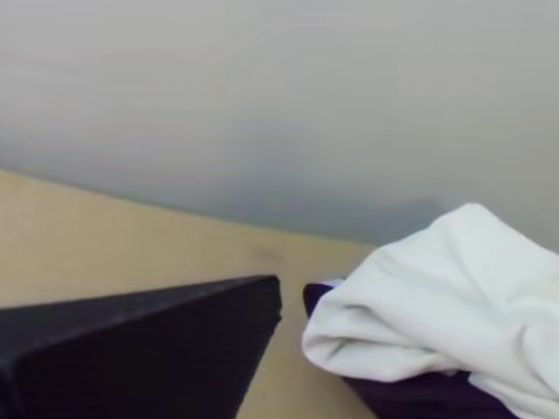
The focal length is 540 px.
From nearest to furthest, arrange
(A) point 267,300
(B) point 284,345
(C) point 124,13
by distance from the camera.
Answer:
(A) point 267,300 → (B) point 284,345 → (C) point 124,13

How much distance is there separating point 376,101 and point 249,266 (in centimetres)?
21.3

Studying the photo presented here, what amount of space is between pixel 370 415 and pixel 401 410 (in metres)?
0.061

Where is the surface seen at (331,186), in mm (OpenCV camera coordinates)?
(59, -26, 604)

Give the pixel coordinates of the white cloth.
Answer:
(494,303)

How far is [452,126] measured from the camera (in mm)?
553

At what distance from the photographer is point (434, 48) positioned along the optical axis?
504mm

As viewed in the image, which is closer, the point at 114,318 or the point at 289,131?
the point at 114,318

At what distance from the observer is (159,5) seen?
1.628 feet

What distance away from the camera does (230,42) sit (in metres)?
0.515

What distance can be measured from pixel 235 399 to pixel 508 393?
252 millimetres

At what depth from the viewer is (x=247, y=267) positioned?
516 millimetres

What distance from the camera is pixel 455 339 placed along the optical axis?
30.3 centimetres

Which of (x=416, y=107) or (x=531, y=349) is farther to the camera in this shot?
(x=416, y=107)

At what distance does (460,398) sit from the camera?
317mm

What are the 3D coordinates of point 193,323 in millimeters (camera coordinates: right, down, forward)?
(-14, 18, 84)

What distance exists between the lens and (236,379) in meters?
0.097

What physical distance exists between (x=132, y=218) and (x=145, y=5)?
212 millimetres
